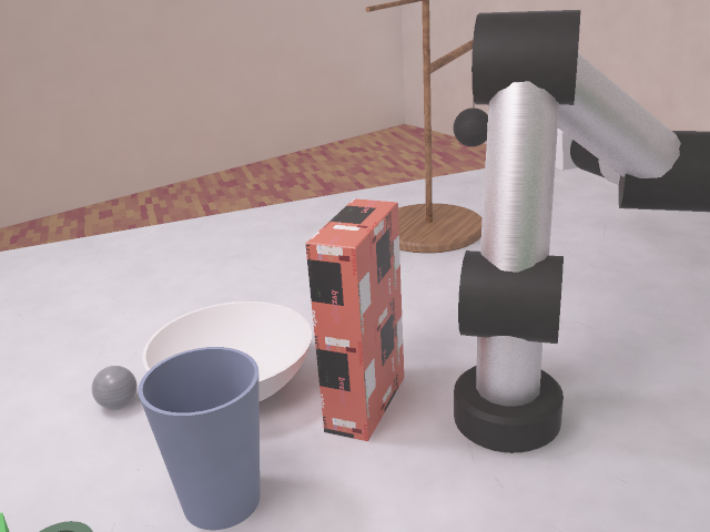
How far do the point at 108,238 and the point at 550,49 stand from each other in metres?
0.738

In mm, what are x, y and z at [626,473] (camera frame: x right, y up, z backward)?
(206, -158, -539)

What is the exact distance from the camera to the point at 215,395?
0.538 meters

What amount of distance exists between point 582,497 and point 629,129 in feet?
0.926

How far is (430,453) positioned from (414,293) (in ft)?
0.912

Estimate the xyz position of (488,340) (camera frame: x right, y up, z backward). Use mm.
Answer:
(104, -58, -551)

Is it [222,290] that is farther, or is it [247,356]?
[222,290]

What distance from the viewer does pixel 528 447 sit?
561mm

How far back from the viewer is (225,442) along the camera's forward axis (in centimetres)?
47.4

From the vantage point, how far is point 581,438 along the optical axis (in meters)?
0.578

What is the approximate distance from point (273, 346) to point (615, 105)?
1.256 feet

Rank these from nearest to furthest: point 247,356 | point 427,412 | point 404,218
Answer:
point 247,356 → point 427,412 → point 404,218

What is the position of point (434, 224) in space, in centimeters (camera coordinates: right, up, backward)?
(10.8, 5.7, -97.0)

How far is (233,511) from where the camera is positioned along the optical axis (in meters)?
0.508

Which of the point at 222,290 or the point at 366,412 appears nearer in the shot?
the point at 366,412

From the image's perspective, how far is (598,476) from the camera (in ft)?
1.767

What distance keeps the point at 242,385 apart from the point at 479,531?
7.83 inches

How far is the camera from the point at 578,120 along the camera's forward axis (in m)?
0.544

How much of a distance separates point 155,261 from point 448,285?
395mm

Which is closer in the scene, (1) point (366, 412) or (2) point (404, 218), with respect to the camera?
(1) point (366, 412)

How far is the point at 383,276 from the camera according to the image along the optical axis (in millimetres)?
579

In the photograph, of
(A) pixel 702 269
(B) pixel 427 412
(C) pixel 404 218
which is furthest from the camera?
(C) pixel 404 218

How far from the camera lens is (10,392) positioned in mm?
688
